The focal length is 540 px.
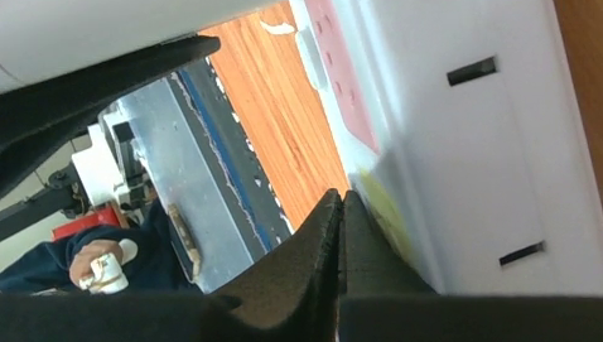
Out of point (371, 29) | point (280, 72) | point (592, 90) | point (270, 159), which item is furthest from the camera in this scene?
point (270, 159)

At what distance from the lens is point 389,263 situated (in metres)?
0.093

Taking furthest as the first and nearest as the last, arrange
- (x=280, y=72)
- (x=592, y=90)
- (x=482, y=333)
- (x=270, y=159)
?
(x=270, y=159), (x=280, y=72), (x=592, y=90), (x=482, y=333)

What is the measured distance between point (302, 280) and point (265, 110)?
20.4 centimetres

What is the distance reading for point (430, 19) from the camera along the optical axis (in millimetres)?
74

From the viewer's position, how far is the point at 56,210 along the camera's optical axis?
1.091 m

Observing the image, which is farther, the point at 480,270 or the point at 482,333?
the point at 480,270

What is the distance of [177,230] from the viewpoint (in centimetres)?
68.4

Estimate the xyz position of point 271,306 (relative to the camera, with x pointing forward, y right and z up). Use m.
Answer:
(0.075, -0.004, -0.018)

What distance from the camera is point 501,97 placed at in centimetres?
7.7

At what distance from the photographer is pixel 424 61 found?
0.247 ft

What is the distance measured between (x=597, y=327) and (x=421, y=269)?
0.057 meters

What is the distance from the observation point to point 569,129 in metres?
0.079

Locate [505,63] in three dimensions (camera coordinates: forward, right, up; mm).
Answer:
(76, 30, 16)

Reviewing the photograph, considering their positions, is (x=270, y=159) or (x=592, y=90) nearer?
(x=592, y=90)

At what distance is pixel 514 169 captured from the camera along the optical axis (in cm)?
8.0

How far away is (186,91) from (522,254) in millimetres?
358

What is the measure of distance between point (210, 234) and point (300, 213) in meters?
0.289

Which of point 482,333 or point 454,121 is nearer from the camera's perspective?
point 482,333

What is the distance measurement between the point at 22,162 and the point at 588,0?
4.95 inches

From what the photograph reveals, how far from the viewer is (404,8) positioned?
7.3 centimetres

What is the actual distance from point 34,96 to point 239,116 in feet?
0.784

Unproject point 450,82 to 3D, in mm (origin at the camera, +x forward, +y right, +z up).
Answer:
(77, 22, 13)
